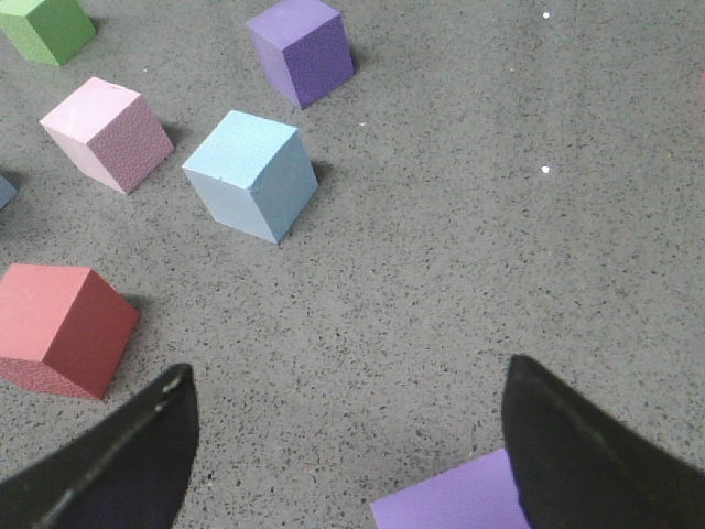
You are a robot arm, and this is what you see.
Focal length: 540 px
- Would a robot be mistaken if it reported that the light purple cube at pixel (470, 496) appears right of the pink cube at pixel (104, 126) in the camera image?
- No
- If you stood in front of the camera looking at it, would the pink cube at pixel (104, 126) be on your left?
- No
